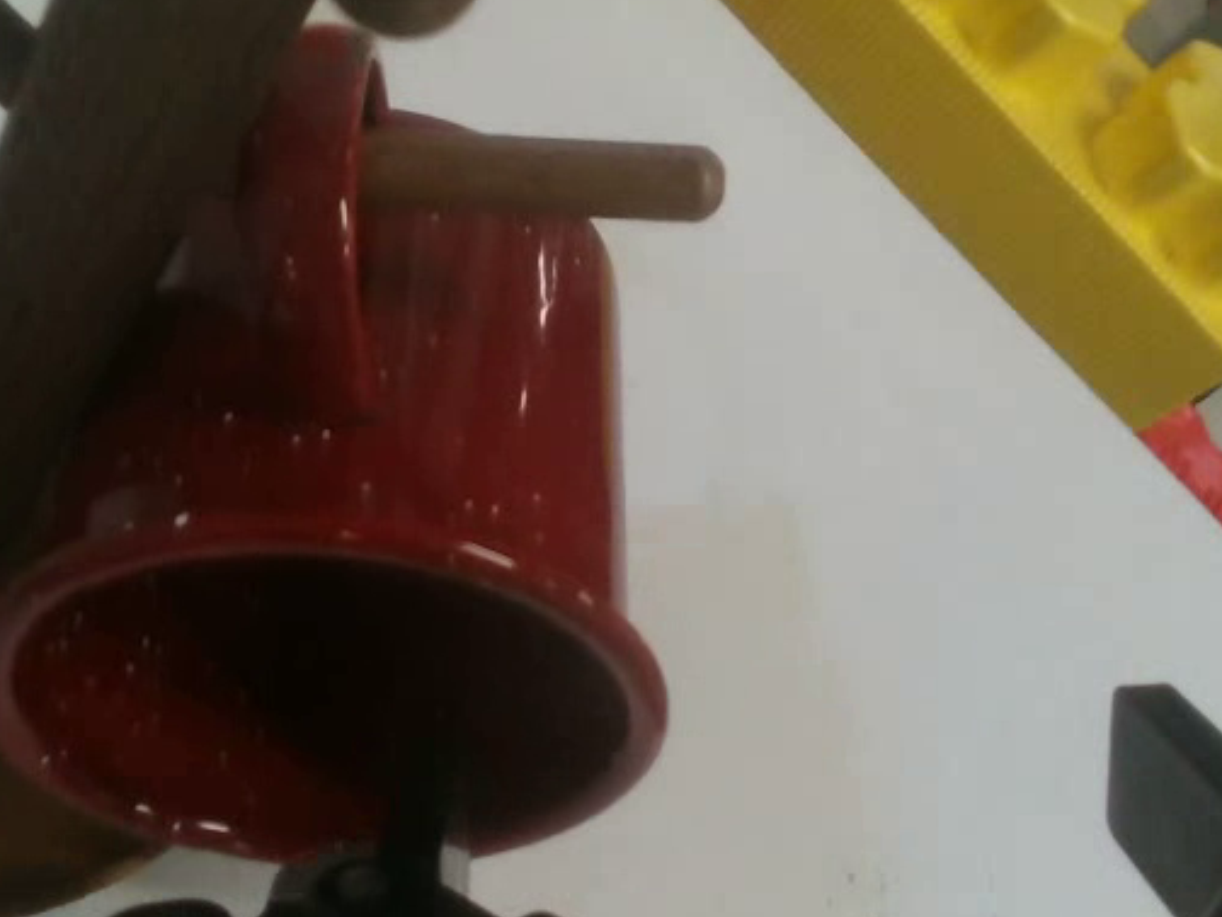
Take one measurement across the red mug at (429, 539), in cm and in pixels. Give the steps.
True span ≈ 8.6 cm
Endpoints: (122, 366), (657, 667)
Span in pixels = √((657 - 122)² + (667 - 366)²) = 614 px
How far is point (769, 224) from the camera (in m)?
0.45
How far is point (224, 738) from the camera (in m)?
0.26
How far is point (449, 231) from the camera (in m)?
0.22
